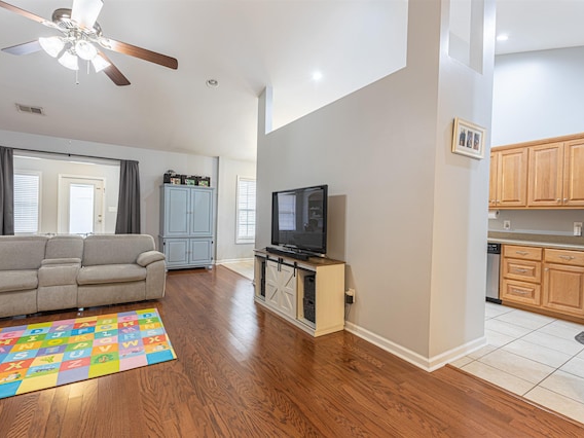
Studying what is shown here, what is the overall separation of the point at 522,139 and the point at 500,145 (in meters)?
0.27

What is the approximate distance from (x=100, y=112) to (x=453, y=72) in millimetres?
5202

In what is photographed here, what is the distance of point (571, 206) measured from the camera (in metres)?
3.37

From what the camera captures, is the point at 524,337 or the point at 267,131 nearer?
the point at 524,337

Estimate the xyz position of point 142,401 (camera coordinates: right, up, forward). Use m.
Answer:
(-0.94, -1.15, 1.84)

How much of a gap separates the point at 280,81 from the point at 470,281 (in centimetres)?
362

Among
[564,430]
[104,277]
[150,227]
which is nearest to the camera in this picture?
[564,430]

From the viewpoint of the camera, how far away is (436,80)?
7.12 feet

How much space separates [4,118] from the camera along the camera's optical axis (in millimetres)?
4868

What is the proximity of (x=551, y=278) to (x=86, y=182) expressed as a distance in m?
8.60

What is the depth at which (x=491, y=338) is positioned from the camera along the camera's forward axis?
274cm

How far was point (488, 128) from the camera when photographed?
2.55 m

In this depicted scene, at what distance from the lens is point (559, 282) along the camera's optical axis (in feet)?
10.6

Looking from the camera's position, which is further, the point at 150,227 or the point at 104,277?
the point at 150,227

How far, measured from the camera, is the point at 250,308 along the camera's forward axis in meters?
3.66

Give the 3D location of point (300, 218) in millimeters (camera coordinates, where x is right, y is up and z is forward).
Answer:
(111, 6, 3342)

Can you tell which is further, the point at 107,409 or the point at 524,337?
the point at 524,337

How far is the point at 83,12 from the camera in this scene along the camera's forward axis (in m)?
2.05

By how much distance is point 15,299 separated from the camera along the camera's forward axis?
3248 millimetres

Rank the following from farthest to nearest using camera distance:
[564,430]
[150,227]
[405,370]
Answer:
[150,227] → [405,370] → [564,430]

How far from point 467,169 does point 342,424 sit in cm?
215

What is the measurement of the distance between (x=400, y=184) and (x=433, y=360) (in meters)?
1.43

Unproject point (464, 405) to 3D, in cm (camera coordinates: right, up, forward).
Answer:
(109, -117, 176)
